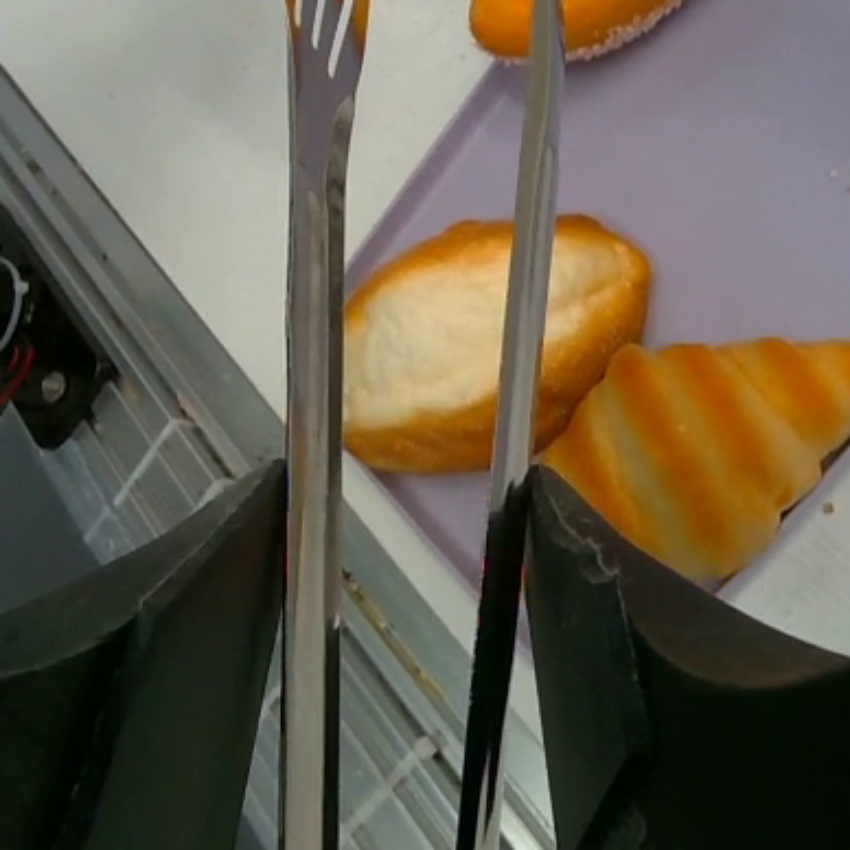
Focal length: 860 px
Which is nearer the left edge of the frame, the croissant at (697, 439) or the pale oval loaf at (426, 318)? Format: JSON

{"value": "the pale oval loaf"}

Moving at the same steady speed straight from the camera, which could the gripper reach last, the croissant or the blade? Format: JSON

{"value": "the croissant"}

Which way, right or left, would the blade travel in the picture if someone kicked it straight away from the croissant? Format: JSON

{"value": "left"}

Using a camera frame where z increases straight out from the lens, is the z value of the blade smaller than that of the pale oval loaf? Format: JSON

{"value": "yes"}

